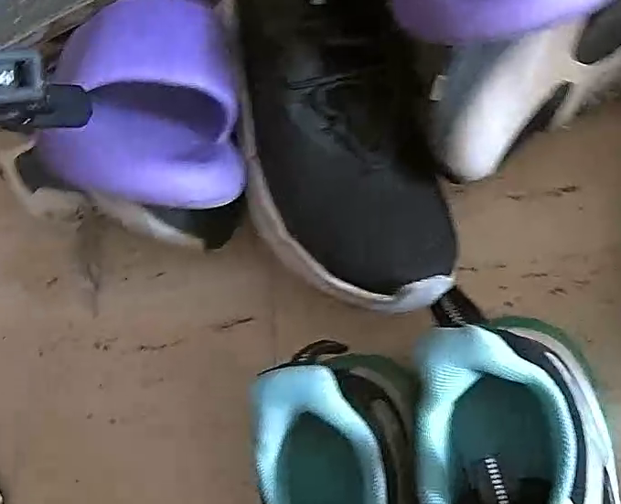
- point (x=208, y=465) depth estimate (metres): 0.413
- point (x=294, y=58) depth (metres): 0.326
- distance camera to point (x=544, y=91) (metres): 0.291
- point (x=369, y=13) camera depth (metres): 0.332
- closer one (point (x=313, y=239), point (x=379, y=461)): point (x=379, y=461)
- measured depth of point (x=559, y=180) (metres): 0.355
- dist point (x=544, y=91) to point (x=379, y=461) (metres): 0.181
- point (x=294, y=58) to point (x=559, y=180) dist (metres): 0.157
